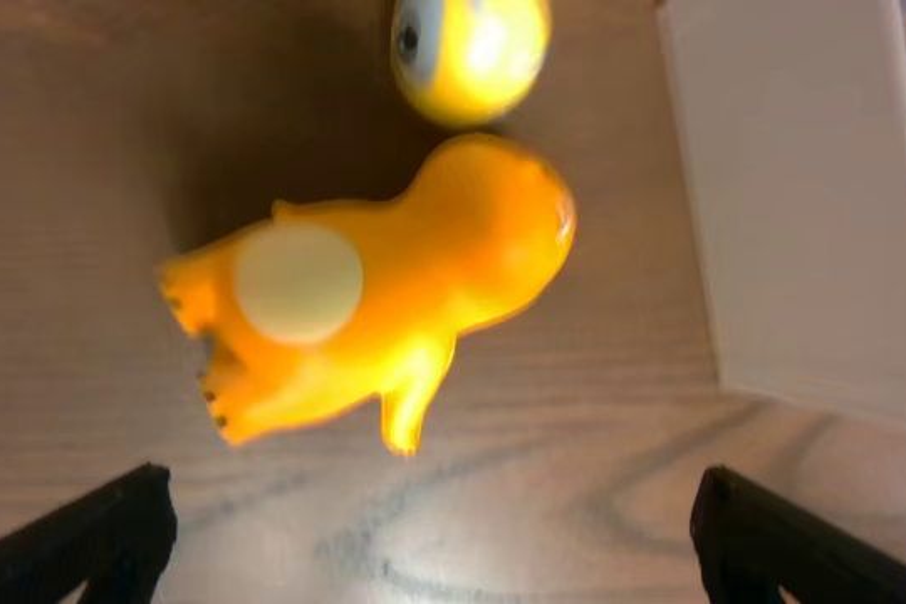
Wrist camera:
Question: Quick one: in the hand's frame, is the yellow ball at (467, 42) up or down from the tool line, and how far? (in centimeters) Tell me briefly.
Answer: It's 7.1cm up.

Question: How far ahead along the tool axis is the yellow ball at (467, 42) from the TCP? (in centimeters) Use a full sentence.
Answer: Ignoring sideways offset, the yellow ball at (467, 42) is ahead of the fingertips along the gripper's pointing direction by 12.6cm.

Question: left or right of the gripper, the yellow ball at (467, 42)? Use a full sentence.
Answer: To bring the tool in line with the yellow ball at (467, 42), nudge it right.

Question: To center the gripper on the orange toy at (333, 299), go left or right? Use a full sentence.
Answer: Relative to the end effector, the orange toy at (333, 299) falls on the left.

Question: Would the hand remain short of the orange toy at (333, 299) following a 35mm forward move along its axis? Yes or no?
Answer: Yes

